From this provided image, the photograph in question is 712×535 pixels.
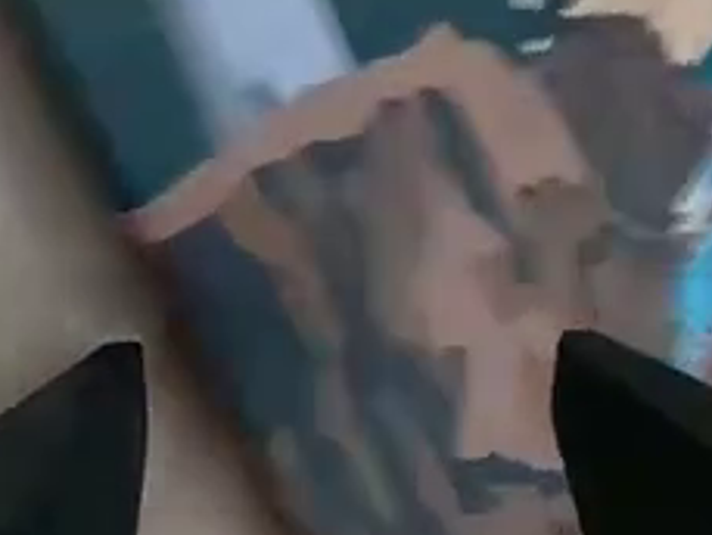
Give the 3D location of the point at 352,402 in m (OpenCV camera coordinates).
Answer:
(-0.001, 0.016, 0.123)

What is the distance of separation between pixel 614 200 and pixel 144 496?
0.297 ft

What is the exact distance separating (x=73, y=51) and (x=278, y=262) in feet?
0.114

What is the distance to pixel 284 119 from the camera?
10.6 centimetres

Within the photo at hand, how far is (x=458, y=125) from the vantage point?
129mm

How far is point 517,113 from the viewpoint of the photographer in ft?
0.454

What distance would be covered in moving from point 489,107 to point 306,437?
0.049 metres

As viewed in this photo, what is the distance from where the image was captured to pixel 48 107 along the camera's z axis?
0.085 metres

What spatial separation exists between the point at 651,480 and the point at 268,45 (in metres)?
0.055

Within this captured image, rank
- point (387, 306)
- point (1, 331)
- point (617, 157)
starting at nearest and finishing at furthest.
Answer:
point (1, 331), point (387, 306), point (617, 157)

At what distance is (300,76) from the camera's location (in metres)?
0.107

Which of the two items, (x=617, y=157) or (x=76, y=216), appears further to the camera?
(x=617, y=157)

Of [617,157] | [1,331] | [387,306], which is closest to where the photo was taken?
[1,331]

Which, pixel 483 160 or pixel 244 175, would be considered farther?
pixel 483 160

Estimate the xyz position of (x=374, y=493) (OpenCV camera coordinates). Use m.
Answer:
(0.002, 0.028, 0.129)

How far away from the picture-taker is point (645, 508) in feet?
0.287

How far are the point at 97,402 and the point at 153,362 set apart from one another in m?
0.016

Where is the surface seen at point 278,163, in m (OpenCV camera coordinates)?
(-0.008, -0.011, 0.107)

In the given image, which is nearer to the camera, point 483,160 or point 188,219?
point 188,219

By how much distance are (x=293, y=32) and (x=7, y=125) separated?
0.035 m

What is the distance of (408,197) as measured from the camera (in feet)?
0.410

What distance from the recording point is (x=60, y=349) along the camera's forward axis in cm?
9.1

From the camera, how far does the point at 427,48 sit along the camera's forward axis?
0.400 ft
